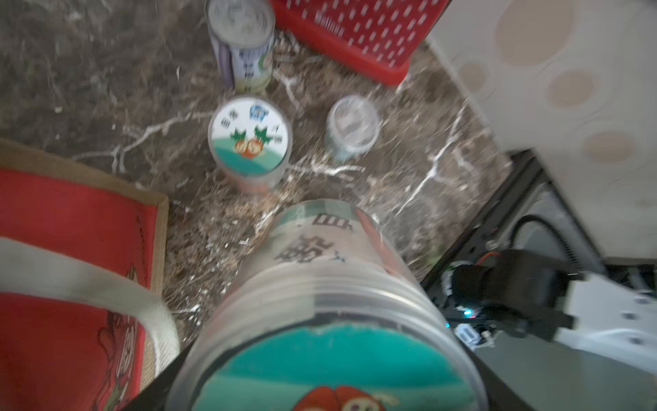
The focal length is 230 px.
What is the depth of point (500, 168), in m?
0.44
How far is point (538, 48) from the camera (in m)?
0.38
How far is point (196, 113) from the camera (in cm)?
30.8
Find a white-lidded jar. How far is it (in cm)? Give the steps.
Position in the image: (352, 122)
Opposite edges: (341, 98), (359, 155)
Span in the image = √((359 − 341)² + (155 − 98)²) = 60 px
True span ≈ 7.2 cm
Depth = focal length × true span ÷ span in the image = 230 × 7.2 ÷ 60 = 27.6 cm
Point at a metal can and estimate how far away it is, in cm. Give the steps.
Position in the image: (240, 20)
Opposite edges: (212, 46), (273, 46)
Span in the image = 273 − 212 = 61 px
True span ≈ 6.9 cm
Depth = focal length × true span ÷ span in the image = 230 × 6.9 ÷ 61 = 26.0 cm
